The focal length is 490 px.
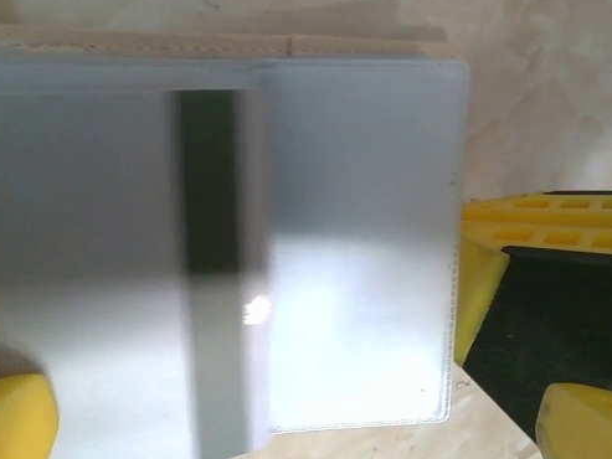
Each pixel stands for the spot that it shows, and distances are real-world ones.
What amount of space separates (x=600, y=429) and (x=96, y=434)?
9.5cm

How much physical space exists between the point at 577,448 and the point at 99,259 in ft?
0.298

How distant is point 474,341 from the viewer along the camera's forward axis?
127 millimetres

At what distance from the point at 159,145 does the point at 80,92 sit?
1.6cm

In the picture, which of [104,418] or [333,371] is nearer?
[104,418]

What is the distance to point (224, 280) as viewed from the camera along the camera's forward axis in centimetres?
10.2

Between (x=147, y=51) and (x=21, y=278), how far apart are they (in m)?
0.050

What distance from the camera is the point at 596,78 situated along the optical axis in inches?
7.60

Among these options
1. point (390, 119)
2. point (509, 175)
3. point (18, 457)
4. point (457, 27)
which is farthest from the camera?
point (509, 175)

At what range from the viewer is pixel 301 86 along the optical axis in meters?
0.103

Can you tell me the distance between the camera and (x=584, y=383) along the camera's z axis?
0.367 feet

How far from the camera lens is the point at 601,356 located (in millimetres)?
108

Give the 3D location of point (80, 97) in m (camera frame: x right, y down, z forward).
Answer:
(-0.038, -0.022, 0.081)

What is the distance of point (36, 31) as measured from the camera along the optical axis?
86 mm

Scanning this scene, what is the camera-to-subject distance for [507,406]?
0.126 m

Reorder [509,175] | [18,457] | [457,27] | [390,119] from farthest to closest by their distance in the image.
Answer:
[509,175], [457,27], [390,119], [18,457]

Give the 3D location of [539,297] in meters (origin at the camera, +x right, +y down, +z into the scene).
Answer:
(0.054, 0.016, 0.114)

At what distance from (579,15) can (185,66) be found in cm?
15.5

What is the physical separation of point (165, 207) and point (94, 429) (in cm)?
5.0

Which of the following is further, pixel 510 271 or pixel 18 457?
pixel 510 271

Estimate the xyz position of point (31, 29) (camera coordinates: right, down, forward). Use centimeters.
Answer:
(-4.9, -3.6, 8.5)

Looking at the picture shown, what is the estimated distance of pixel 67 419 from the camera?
0.098 metres

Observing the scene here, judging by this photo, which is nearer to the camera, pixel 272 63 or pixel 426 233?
pixel 272 63
